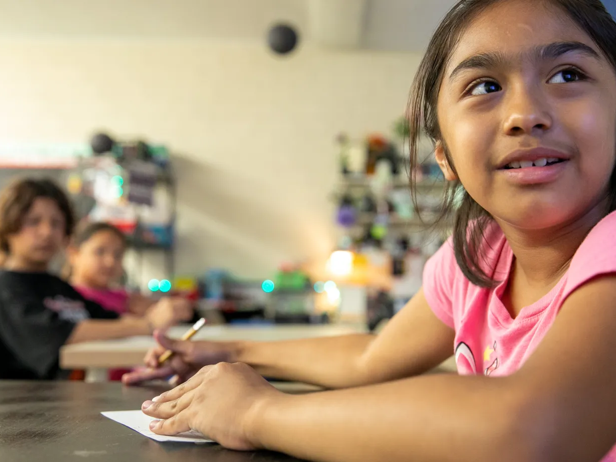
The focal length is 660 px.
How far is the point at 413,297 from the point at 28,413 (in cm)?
53

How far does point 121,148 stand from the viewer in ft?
17.4

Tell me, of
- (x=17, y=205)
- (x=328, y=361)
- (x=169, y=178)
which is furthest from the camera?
(x=169, y=178)

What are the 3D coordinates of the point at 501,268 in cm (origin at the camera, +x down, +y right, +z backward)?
(5, 24, -79)

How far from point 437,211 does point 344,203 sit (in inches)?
173

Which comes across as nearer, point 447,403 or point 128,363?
point 447,403

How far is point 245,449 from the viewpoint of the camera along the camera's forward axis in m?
0.57

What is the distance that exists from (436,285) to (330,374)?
0.22 meters

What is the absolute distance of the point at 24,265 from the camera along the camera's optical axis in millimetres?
2230

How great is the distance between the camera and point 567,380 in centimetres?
41

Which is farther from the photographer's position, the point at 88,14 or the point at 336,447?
the point at 88,14

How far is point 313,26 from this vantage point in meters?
5.59

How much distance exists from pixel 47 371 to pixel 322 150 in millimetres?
4210

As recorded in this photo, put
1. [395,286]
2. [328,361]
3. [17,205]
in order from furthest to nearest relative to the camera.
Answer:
1. [395,286]
2. [17,205]
3. [328,361]

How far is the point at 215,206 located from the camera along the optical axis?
588cm

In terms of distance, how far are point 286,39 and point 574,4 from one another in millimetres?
3486

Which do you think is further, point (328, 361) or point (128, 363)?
point (128, 363)

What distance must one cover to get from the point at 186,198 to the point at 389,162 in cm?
185

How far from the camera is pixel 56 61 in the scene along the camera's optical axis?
5.95 m

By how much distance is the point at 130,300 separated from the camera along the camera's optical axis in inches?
117

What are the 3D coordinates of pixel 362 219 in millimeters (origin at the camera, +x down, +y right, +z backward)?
(-99, 455, -5467)

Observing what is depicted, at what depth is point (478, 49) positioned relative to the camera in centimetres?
66

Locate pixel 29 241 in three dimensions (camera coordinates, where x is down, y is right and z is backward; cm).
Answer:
(4, -91, -222)
